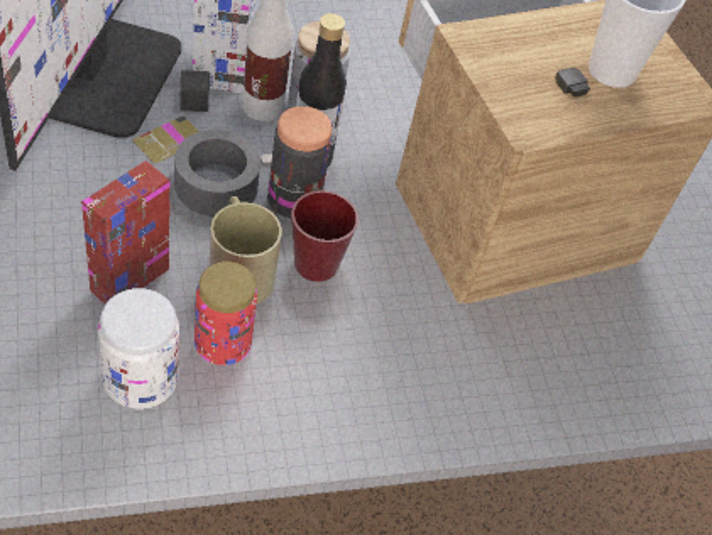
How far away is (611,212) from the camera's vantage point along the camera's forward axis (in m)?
1.288

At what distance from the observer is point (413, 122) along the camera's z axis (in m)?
1.348

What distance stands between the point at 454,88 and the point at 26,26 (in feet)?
1.604

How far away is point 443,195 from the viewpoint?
1.308m

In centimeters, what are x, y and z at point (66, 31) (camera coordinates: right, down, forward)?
(-35.7, -29.2, 129.4)

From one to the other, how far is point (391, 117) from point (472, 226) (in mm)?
332

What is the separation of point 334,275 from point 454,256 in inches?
5.99

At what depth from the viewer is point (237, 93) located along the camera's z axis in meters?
1.510

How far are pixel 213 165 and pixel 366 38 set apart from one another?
0.361 meters

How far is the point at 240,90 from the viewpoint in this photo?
150.5 centimetres

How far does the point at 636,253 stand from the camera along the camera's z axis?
54.97 inches

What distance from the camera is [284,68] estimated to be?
1.423 metres

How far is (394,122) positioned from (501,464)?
0.545 metres

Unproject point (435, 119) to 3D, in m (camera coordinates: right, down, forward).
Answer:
(0.096, -0.179, 1.286)

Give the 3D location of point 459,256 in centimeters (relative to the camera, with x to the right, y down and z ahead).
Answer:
(12.7, -1.3, 130.3)

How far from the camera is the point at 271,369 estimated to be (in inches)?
48.52

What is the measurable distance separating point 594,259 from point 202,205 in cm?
51.0

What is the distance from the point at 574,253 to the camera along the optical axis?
4.376 ft
